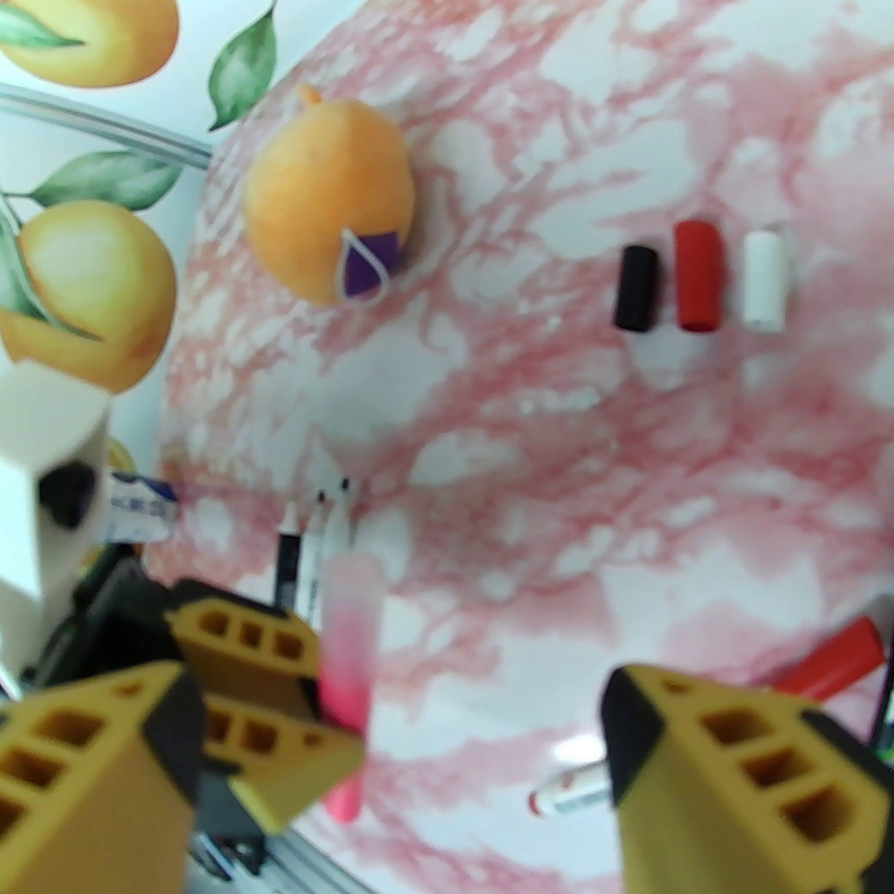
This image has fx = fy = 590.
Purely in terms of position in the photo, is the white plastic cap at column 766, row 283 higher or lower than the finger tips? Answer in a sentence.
In the photo, the white plastic cap at column 766, row 283 appears higher than the finger tips.
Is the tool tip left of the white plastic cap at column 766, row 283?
Yep.
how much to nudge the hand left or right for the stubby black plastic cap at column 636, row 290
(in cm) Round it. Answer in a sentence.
The lateral move that lines the hand up with the stubby black plastic cap at column 636, row 290 is 8 cm right.
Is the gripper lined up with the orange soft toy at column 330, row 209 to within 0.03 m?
Nope.
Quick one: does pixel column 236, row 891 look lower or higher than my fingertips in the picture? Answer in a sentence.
Pixel column 236, row 891 is lower in the picture.
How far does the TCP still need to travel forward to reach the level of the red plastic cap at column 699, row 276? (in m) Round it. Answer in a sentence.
The approach depth from the fingertips to the red plastic cap at column 699, row 276 is about 0.12 m.
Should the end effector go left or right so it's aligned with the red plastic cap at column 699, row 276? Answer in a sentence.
To reach the red plastic cap at column 699, row 276, the hand has to go right.
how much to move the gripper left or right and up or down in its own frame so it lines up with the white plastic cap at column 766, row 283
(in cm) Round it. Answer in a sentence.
The alignment correction needed for the white plastic cap at column 766, row 283 in the gripper's frame is 11 cm right and 5 cm up.
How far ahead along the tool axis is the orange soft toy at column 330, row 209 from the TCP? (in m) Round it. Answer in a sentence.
In the gripper's forward direction, the gap from the tips to the orange soft toy at column 330, row 209 measures 0.22 m.
